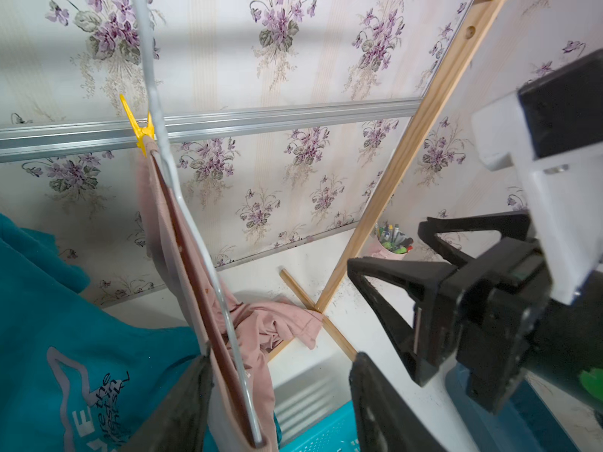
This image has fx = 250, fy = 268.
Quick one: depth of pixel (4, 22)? 24.6cm
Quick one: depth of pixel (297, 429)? 48.0cm
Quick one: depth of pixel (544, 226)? 11.7cm
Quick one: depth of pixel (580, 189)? 11.3cm
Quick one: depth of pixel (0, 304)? 17.8cm
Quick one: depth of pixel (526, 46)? 52.1cm
